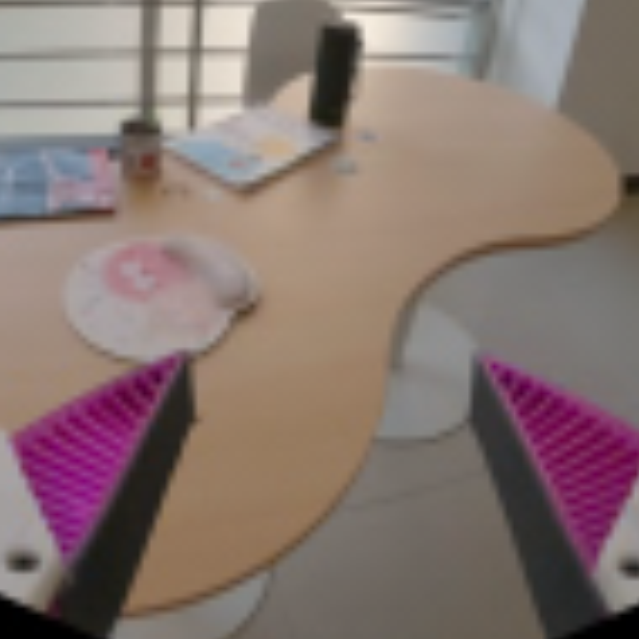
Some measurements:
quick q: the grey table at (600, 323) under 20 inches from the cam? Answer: This photo doesn't show any grey table.
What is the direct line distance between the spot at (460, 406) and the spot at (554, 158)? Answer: 30.9 inches
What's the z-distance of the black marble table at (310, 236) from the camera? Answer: I can't tell, because I don't see any black marble table.
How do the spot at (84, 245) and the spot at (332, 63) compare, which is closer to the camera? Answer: the spot at (84, 245)
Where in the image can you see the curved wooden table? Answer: (420, 218)
